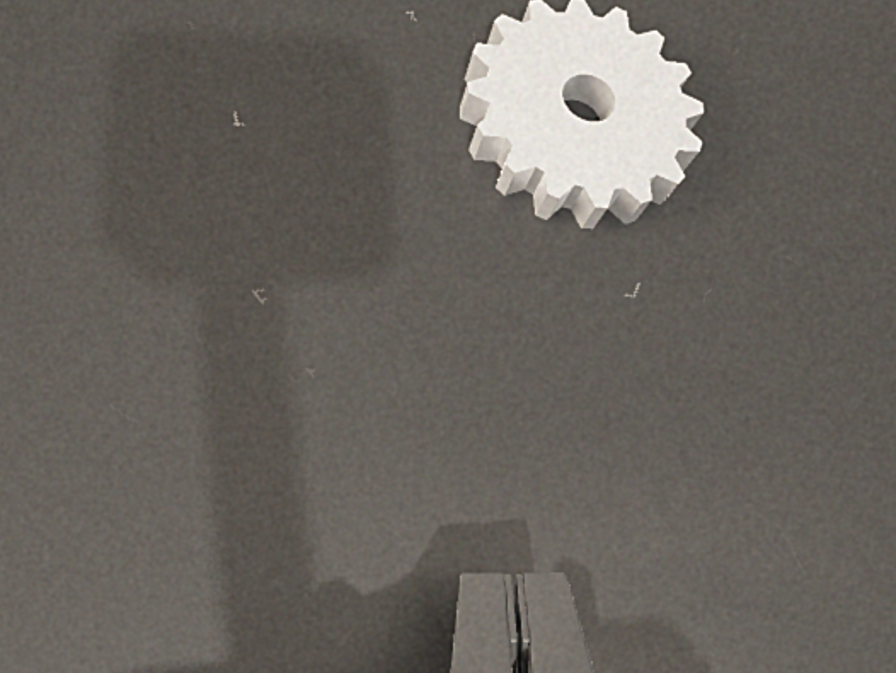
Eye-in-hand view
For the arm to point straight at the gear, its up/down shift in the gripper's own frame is 0.059 meters up.
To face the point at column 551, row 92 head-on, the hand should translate 0.012 meters right and 0.068 meters up.
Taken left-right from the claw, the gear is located 0.015 meters right.
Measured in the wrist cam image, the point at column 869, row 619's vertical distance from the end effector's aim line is 0.025 meters down.
